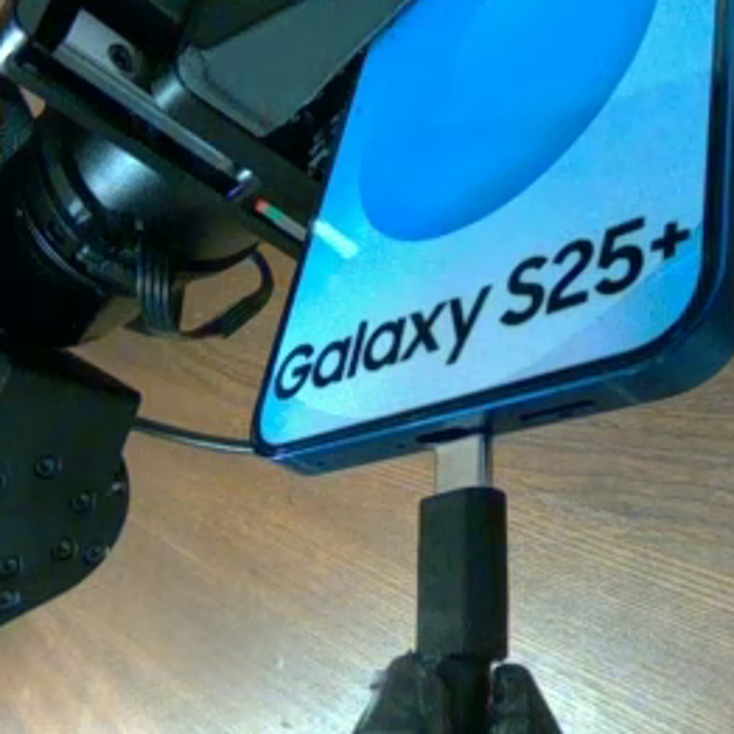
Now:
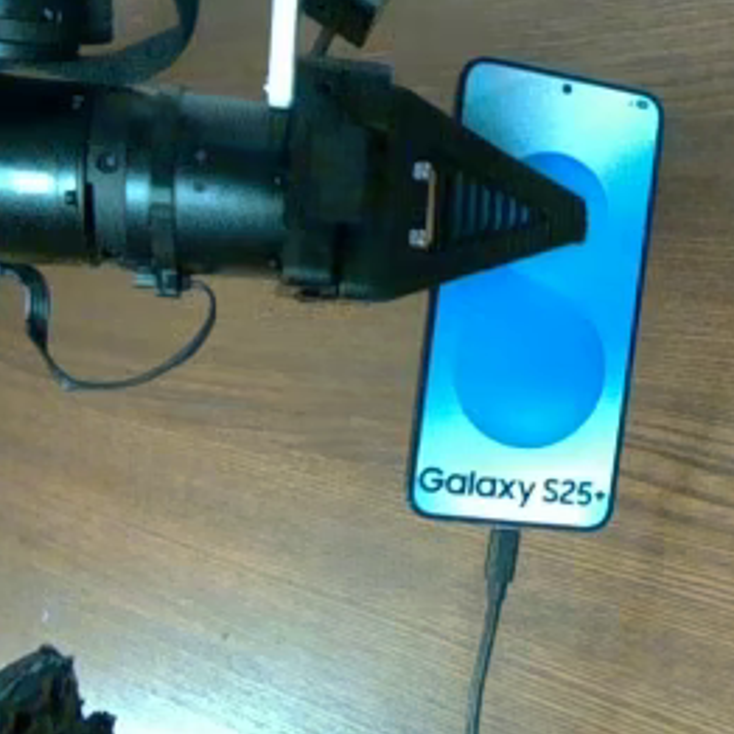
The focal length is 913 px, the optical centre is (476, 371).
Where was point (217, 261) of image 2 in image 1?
moved
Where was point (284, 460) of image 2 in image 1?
[530, 506]
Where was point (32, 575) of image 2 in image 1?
[264, 613]
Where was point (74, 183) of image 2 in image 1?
moved
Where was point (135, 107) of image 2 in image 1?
moved
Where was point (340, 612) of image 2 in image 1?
[616, 713]
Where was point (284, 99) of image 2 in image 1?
moved
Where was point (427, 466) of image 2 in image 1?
moved
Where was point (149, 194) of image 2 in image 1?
moved
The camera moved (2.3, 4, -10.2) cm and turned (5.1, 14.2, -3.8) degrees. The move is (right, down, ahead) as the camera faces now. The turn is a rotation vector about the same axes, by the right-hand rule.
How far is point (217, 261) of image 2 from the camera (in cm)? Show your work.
In image 1: it moved, so can't triangulate
Depth ≈ 27.4 cm
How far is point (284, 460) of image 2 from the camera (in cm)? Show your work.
In image 1: (530, 506)
Lens distortion: small
With the camera's turn undone = (530, 506) rotated by (-5.1, -14.2, 3.8) degrees = (288, 590)
Shift in y = 590 - 460 = 130 px
Pixels from centre = 590 - 371 = 219 px
Depth = (focal length × move down - pixels from centre × move ahead) / shift = (913 × 4 - 219 × (-10.2)) / 130 = (3652 - (-2233.8)) / 130 = 5885.8 / 130 = 45.3 cm
